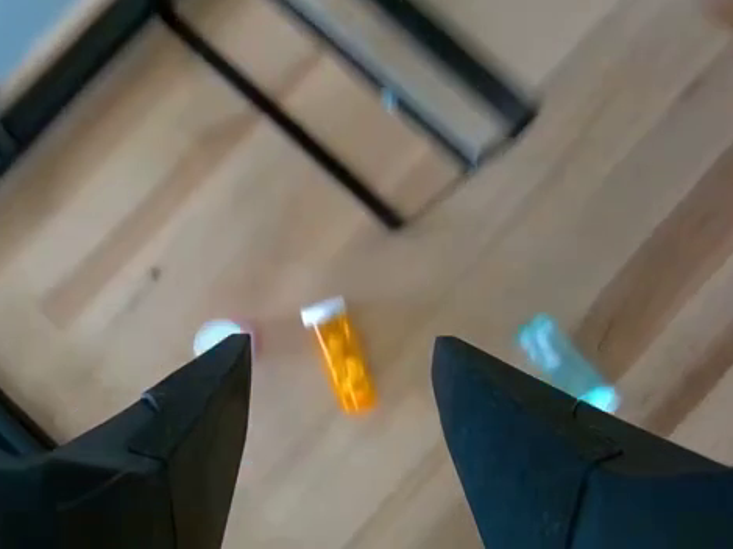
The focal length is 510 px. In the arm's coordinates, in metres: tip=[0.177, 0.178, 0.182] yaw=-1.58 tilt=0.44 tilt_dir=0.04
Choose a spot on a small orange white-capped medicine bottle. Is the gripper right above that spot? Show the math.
Small orange white-capped medicine bottle: at (340, 357)
Where the gripper would land: (332, 333)
Offset right in the image ≈ 0.004 m
Offset up in the image ≈ -0.014 m
Image right, in the arm's axes = (cos(yaw), sin(yaw)) = (cos(-1.58), sin(-1.58)) = (-0.009, -1.000)
Image up, in the arm's axes = (-sin(yaw), cos(yaw)) = (1.000, -0.009)
Move = offset right × image right + offset up × image up = 0.004 × (-0.009, -1.000) + (-0.014) × (1.000, -0.009) = (-0.014, -0.004) m
Goal = tip + move = (0.177, 0.178) + (-0.014, -0.004) = (0.163, 0.174) m
Length of the move = √((-0.014)² + (-0.004)²) = 0.015 m
Lined up (within 0.02 m)? 0.015 < 0.02, so yes
